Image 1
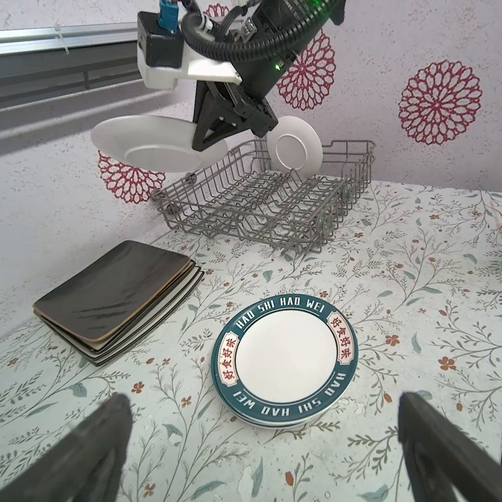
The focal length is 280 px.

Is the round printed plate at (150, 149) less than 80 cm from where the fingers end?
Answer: yep
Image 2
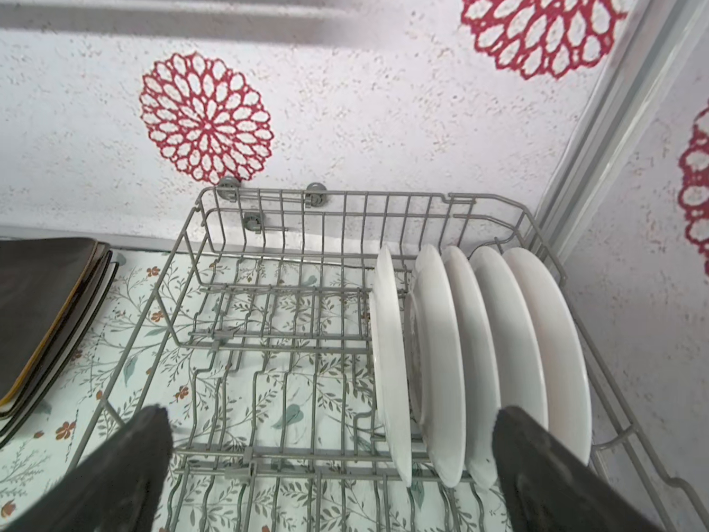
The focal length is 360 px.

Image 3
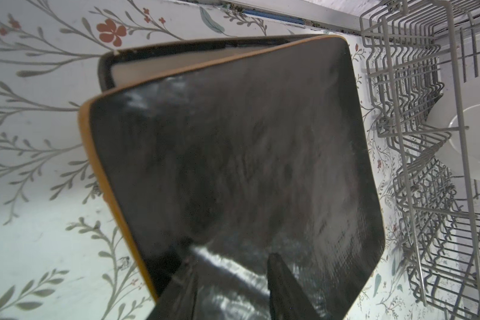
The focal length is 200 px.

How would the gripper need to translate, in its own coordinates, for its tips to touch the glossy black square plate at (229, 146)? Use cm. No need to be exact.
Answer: left: 0; up: 4; forward: 4
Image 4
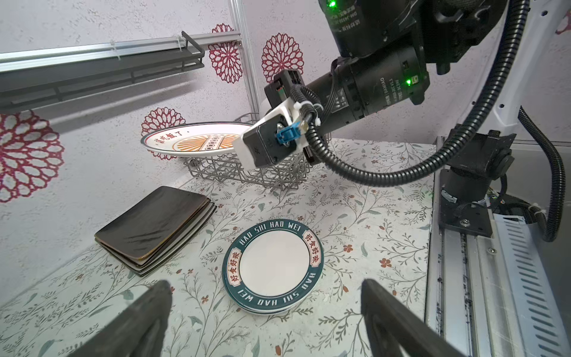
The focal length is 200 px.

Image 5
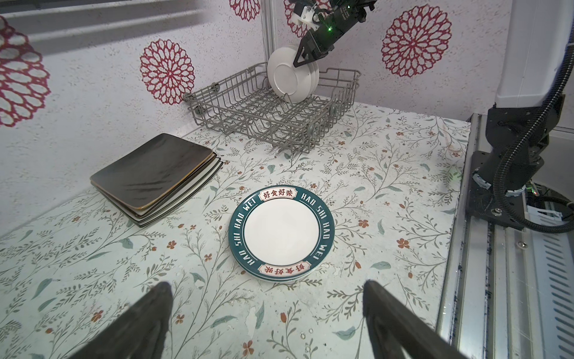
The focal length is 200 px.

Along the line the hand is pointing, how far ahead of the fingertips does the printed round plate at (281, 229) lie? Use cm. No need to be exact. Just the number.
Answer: 22
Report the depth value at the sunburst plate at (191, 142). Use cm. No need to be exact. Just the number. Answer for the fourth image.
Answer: 31
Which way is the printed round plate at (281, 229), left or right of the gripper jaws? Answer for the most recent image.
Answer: right
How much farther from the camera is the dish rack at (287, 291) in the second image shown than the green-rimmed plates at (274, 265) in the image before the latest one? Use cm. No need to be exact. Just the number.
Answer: 10
